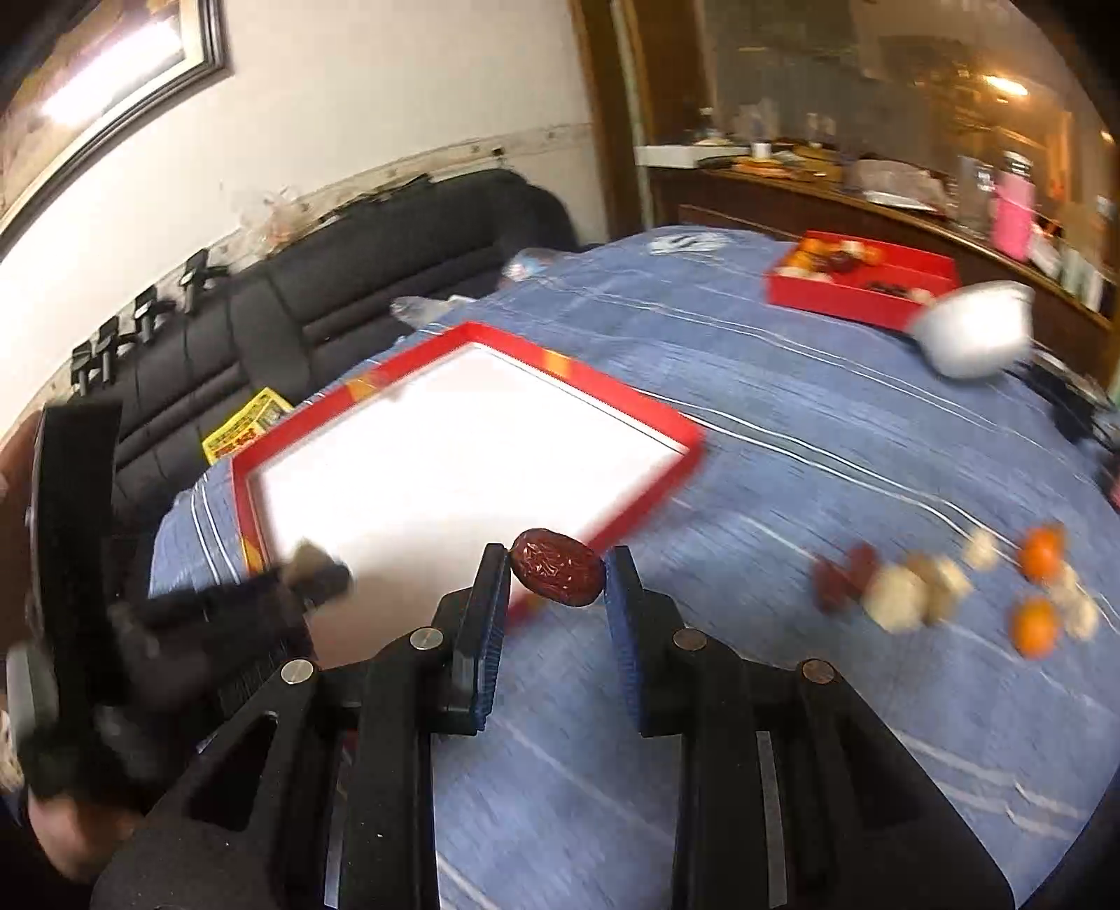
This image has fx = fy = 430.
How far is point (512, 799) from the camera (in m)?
0.133
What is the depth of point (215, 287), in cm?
89.4
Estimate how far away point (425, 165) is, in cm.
112.0
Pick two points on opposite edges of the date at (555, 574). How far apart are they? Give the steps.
Real size ≈ 1.9 cm
Endpoints: (547, 598), (568, 536)
Size in the image = √((568 - 547)² + (598 - 536)²) = 65 px
